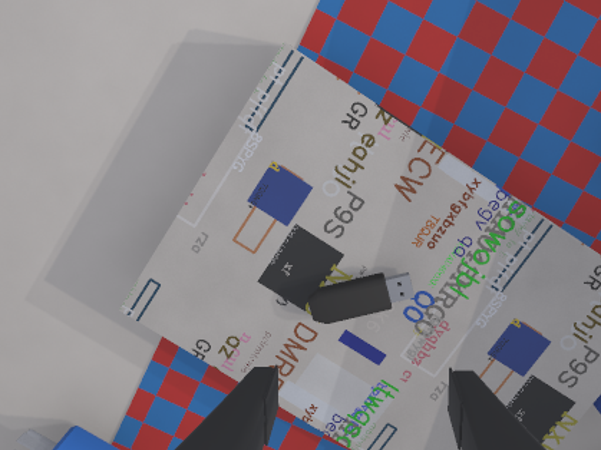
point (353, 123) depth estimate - 247 mm
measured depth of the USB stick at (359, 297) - 257 mm
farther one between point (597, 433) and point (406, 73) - point (597, 433)
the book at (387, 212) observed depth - 256 mm
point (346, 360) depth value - 277 mm
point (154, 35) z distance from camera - 272 mm
